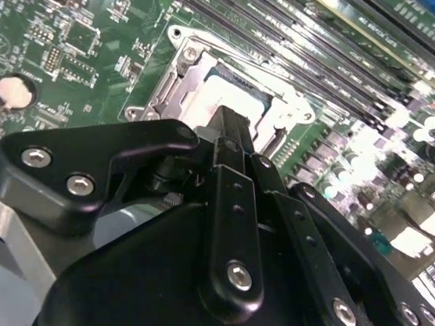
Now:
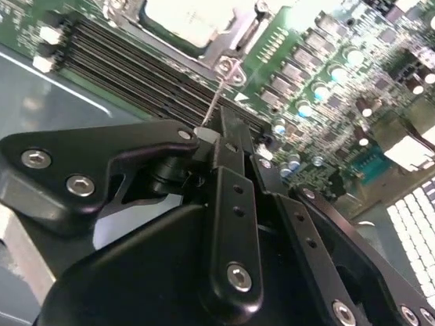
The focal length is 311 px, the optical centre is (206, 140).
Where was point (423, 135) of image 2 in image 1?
[420, 225]
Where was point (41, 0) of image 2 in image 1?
[76, 118]
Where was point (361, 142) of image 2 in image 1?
[366, 232]
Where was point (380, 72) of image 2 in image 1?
[376, 171]
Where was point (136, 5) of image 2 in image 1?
hidden
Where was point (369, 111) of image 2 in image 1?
[371, 205]
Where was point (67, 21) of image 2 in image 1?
hidden
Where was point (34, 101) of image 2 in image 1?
hidden
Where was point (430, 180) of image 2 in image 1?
[433, 265]
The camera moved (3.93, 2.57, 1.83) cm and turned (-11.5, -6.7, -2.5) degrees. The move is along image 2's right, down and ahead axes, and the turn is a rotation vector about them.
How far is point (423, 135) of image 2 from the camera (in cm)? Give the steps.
Same point in image 1: (420, 225)
Lens distortion: small
With the camera's turn undone = (420, 225) rotated by (11.5, 6.7, 2.5) degrees = (466, 176)
Parallax in x = 466 − 423 = 43 px
Pixels from centre = 466 − 206 = 260 px
Depth = (focal length × move right − pixels from centre × move ahead) ÷ parallax = (311 × 3.93 − 260 × 1.83) ÷ 43 = (1222.23 − 475.8) ÷ 43 = 746.43 ÷ 43 = 17.4 cm
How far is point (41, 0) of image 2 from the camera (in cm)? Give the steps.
Same point in image 1: (76, 118)
Lens distortion: small
With the camera's turn undone = (76, 118) rotated by (11.5, 6.7, 2.5) degrees = (116, 51)
Parallax in x = 116 − 41 = 75 px
Pixels from centre = 116 − 206 = -90 px
Depth = (focal length × move right − pixels from centre × move ahead) ÷ parallax = (311 × 3.93 − (-90) × 1.83) ÷ 75 = (1222.23 − (-164.7)) ÷ 75 = 1386.93 ÷ 75 = 18.5 cm
